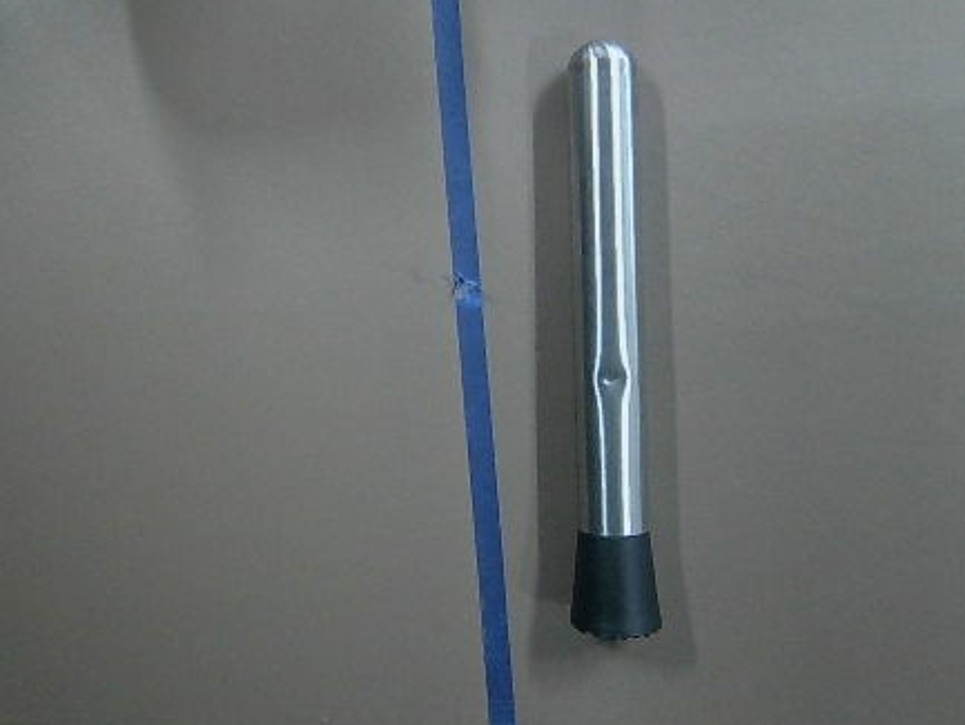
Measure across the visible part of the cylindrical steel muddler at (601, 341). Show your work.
Real size ≈ 20.5 cm
Opposite edges: (587, 46), (617, 638)
Size in pixels = sqrt((617 - 587)^2 + (638 - 46)^2) = 593 px
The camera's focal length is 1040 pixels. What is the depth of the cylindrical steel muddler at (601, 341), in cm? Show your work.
Depth = focal length * real size / size in pixels = 1040 * 20.5 / 593 = 36.0 cm
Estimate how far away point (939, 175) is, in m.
0.37
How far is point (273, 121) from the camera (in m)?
0.38
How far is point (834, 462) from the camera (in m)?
0.38
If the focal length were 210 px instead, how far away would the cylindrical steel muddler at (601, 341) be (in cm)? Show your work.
Depth = focal length * real size / size in pixels = 210 * 20.5 / 593 = 7.3 cm
